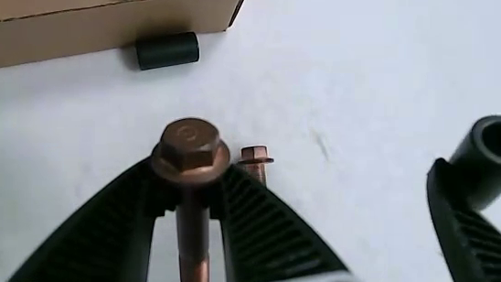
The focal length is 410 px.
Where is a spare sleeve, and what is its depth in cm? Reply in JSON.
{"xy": [168, 51], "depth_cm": 28.5}
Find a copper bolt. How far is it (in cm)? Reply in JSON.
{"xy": [189, 211], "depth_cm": 12.3}
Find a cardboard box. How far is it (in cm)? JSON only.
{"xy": [90, 30], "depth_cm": 26.7}
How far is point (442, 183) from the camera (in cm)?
14.3
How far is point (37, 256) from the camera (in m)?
0.09
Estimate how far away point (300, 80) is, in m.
0.30
